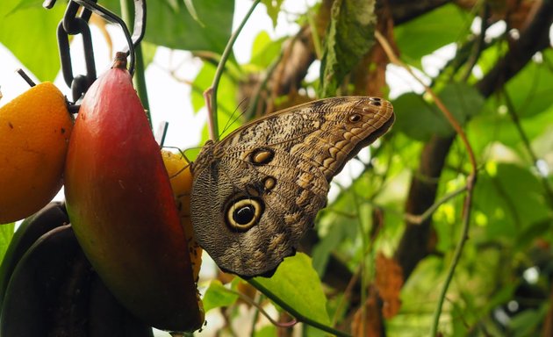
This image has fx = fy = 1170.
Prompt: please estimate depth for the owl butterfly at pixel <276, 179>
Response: 51.9 cm.

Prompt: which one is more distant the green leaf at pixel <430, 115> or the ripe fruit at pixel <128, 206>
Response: The green leaf.

